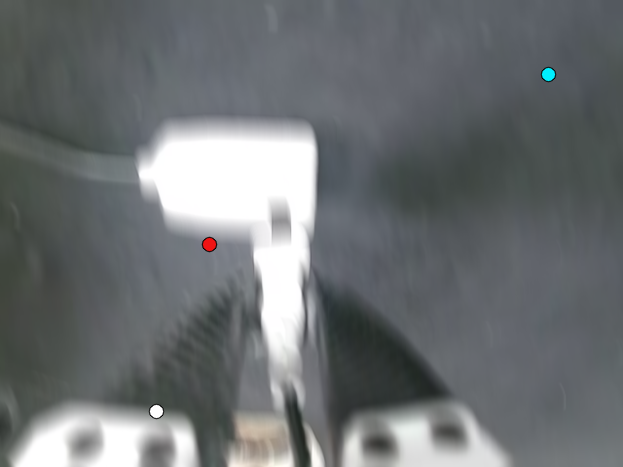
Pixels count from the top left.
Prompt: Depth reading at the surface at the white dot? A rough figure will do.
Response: 0.08 m

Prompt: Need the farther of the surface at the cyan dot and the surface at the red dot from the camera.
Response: The surface at the red dot

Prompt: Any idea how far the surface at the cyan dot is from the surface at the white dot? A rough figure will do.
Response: 0.13 m

